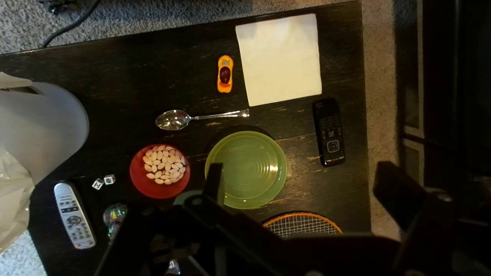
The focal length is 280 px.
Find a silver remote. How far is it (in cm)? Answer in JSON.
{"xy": [74, 216], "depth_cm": 62.0}
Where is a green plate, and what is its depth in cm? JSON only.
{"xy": [247, 170], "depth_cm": 65.1}
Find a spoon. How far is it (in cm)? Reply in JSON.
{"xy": [174, 119], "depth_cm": 57.9}
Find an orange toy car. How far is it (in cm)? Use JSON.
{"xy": [225, 74], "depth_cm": 57.2}
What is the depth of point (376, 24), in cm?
98.8
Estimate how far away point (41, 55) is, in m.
0.544
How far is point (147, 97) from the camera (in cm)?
58.1
